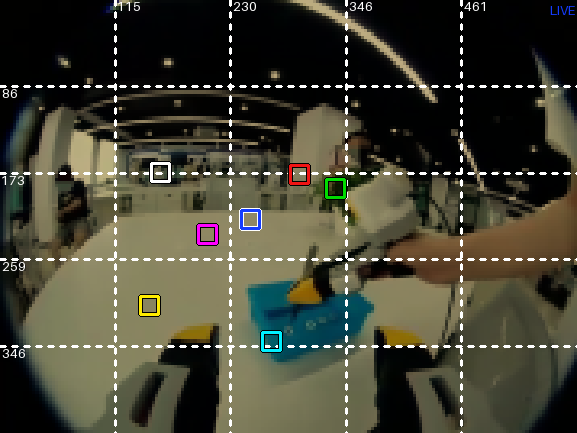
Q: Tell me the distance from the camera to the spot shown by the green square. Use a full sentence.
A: The spot shown by the green square sits about 0.773 m away.
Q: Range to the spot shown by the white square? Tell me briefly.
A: It's about 3.714 m away.
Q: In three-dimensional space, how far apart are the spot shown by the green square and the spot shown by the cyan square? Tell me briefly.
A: I get 0.683 m.
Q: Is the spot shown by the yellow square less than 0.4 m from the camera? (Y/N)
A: Y
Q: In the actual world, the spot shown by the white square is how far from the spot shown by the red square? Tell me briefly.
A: My estimate is 3.596 m.
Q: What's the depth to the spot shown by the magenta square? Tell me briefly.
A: The depth is 0.633 m.
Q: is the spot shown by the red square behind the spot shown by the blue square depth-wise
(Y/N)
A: Y
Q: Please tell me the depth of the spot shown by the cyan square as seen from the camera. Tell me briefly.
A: Looks like 0.199 m.
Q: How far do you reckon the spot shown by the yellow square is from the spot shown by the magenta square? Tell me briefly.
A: Looks like 0.413 m.
